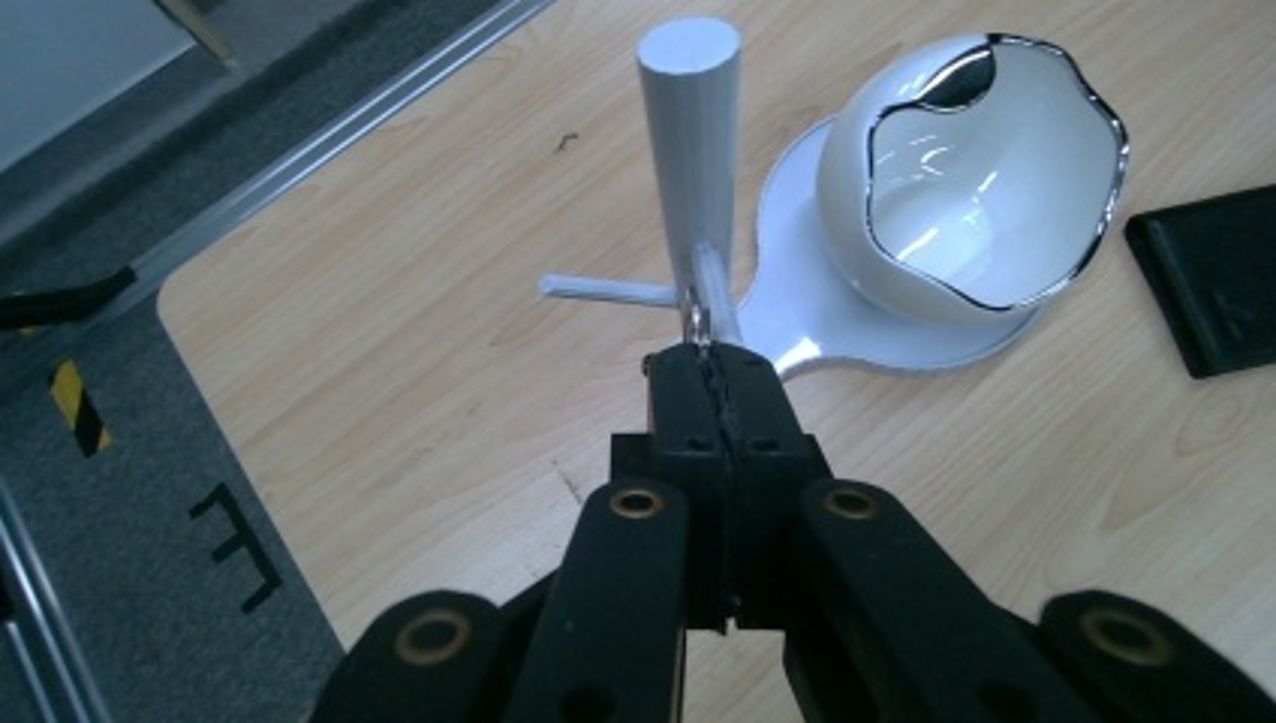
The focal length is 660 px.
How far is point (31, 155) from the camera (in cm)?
110.2
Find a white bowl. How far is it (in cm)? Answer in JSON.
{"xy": [976, 155], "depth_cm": 35.3}
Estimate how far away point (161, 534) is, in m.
1.018
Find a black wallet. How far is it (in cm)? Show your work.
Position in the image: (1202, 245)
Endpoints: (1199, 204), (1234, 369)
Size in the image = √((1234 − 1199)² + (369 − 204)²) = 169 px
True size ≈ 9.2 cm
Depth = focal length × true size / size in the image = 660 × 9.2 / 169 = 35.9 cm
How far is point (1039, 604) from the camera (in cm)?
32.0
